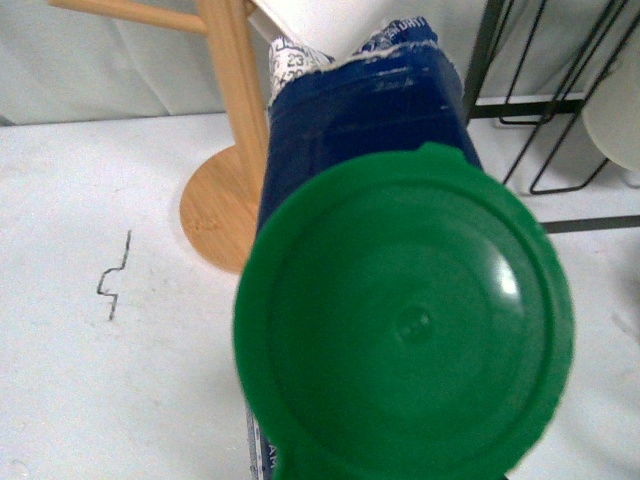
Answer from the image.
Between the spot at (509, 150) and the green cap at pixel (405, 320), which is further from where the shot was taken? The spot at (509, 150)
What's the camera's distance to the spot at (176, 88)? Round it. Approximately 33 cm
